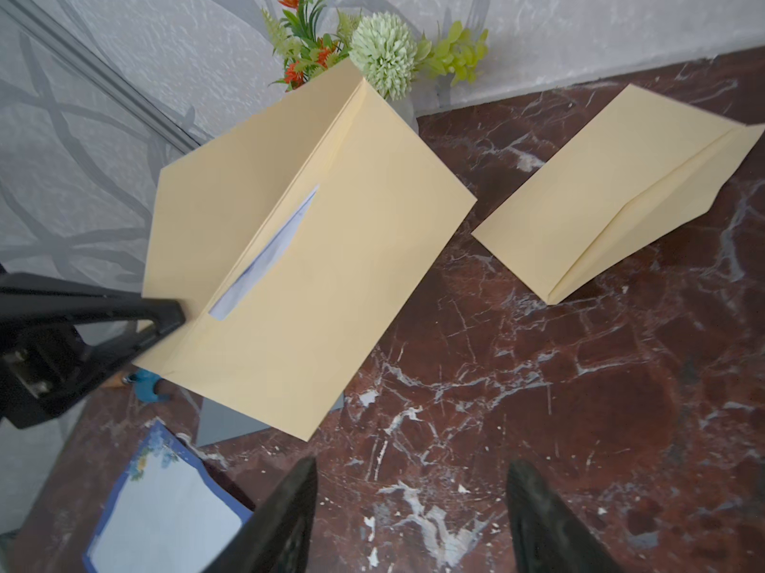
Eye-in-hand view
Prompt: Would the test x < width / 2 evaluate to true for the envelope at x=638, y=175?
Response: no

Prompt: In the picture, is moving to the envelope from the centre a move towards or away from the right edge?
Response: towards

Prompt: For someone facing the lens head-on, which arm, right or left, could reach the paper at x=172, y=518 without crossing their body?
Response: right

